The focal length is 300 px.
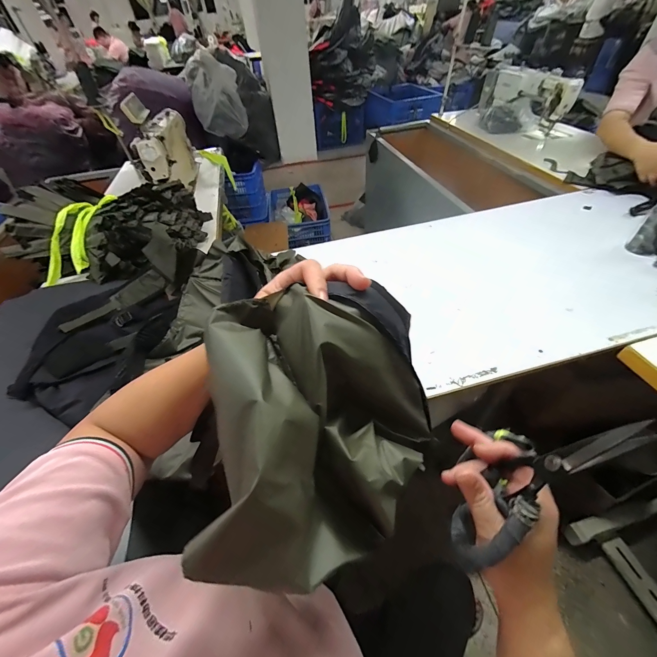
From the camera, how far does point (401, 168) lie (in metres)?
1.668

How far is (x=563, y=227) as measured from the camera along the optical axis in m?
0.929

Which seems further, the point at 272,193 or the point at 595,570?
the point at 272,193

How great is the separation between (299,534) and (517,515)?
0.522 ft

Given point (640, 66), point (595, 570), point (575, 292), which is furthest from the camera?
point (640, 66)

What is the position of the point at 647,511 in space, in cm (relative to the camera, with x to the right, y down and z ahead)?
(98.3, 56.5, 92.0)

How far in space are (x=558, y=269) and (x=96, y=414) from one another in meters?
1.046

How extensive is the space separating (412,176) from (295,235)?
2.654 ft

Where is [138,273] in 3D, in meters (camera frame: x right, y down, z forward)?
(-0.508, -0.146, 0.798)

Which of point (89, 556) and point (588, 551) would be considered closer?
point (89, 556)

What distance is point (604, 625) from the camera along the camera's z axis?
0.874 meters

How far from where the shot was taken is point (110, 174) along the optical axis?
4.945ft

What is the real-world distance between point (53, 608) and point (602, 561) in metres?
1.383

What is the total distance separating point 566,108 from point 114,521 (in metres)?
2.045

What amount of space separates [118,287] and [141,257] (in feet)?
0.397

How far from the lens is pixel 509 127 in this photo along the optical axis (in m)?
1.455

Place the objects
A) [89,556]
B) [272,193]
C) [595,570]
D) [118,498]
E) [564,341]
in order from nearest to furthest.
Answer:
[89,556] → [118,498] → [564,341] → [595,570] → [272,193]

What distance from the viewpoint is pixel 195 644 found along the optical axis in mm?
205

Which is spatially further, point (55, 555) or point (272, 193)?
point (272, 193)

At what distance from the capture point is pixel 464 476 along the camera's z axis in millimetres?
248

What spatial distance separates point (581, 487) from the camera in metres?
0.865

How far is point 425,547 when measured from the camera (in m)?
0.664

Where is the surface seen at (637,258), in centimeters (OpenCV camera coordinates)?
(83.9, -19.1, 81.1)
